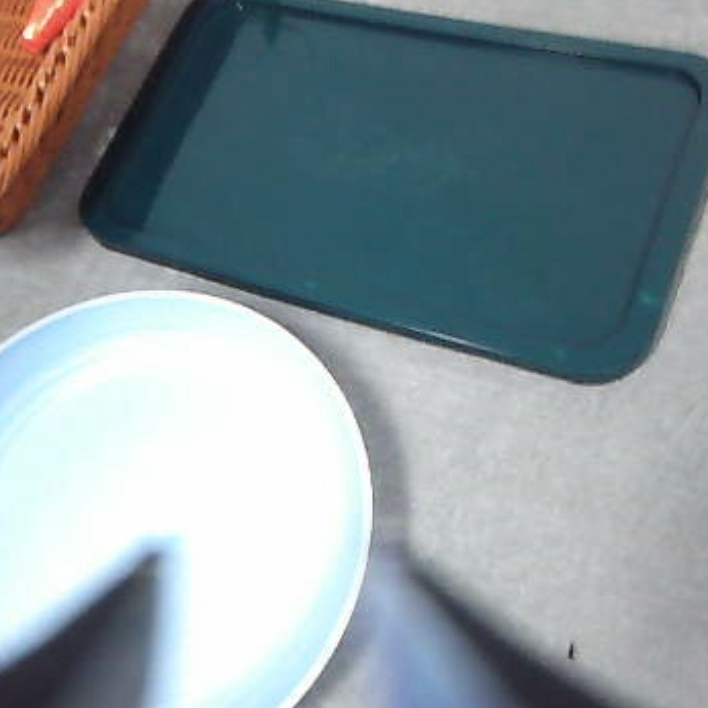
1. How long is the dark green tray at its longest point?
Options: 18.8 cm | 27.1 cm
27.1 cm
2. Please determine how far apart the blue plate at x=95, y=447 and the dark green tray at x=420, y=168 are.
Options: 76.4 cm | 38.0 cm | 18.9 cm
18.9 cm
